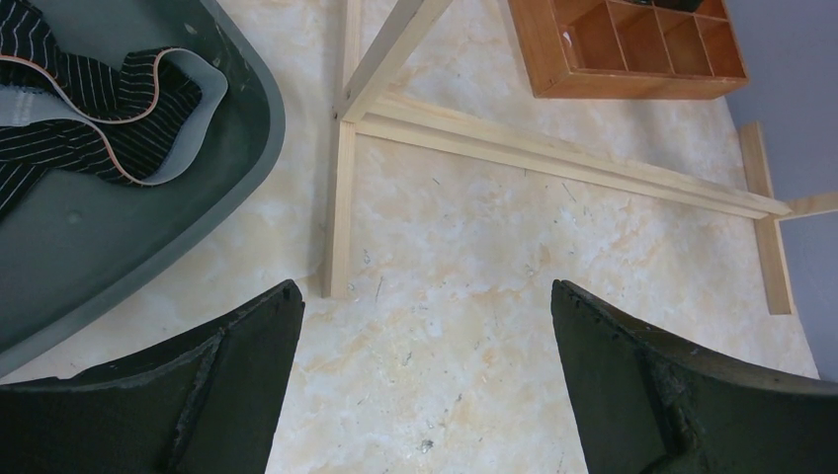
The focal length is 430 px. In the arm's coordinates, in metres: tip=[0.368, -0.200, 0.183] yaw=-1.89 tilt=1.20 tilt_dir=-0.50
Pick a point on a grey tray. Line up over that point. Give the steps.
Grey tray: pixel (94, 234)
Where the gripper would land: (324, 327)
Gap right in the picture ≈ -0.138 m
Gap up in the picture ≈ 0.045 m
Picture right, in the arm's axes = (cos(yaw), sin(yaw)) = (cos(-1.89), sin(-1.89)) = (-0.314, -0.949)
Picture up, in the arm's axes = (-sin(yaw), cos(yaw)) = (0.949, -0.314)
Move = gap right * picture right + gap up * picture up = -0.138 * (-0.314, -0.949) + 0.045 * (0.949, -0.314) = (0.086, 0.117) m
Goal = tip + move = (0.368, -0.200) + (0.086, 0.117) = (0.454, -0.083) m
Length of the move = sqrt(0.086^2 + 0.117^2) = 0.145 m
Lined up already (within 0.02 m)? 0.145 >= 0.02, so no
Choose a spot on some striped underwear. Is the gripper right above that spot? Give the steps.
Striped underwear: pixel (106, 122)
Where the gripper would land: (324, 327)
Gap right in the picture ≈ -0.134 m
Gap up in the picture ≈ 0.095 m
Picture right, in the arm's axes = (cos(yaw), sin(yaw)) = (cos(-1.89), sin(-1.89)) = (-0.314, -0.949)
Picture up, in the arm's axes = (-sin(yaw), cos(yaw)) = (0.949, -0.314)
Move = gap right * picture right + gap up * picture up = -0.134 * (-0.314, -0.949) + 0.095 * (0.949, -0.314) = (0.132, 0.097) m
Goal = tip + move = (0.368, -0.200) + (0.132, 0.097) = (0.500, -0.103) m
Length of the move = sqrt(0.132^2 + 0.097^2) = 0.164 m
Lined up (within 0.02 m)? 0.164 >= 0.02, so no
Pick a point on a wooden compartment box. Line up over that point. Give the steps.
Wooden compartment box: pixel (606, 48)
Where the gripper would land: (324, 327)
Gap right in the picture ≈ 0.267 m
Gap up in the picture ≈ 0.298 m
Picture right, in the arm's axes = (cos(yaw), sin(yaw)) = (cos(-1.89), sin(-1.89)) = (-0.314, -0.949)
Picture up, in the arm's axes = (-sin(yaw), cos(yaw)) = (0.949, -0.314)
Move = gap right * picture right + gap up * picture up = 0.267 * (-0.314, -0.949) + 0.298 * (0.949, -0.314) = (0.199, -0.347) m
Goal = tip + move = (0.368, -0.200) + (0.199, -0.347) = (0.567, -0.547) m
Length of the move = sqrt(0.199^2 + (-0.347)^2) = 0.400 m
Lined up already (within 0.02 m)? 0.400 >= 0.02, so no
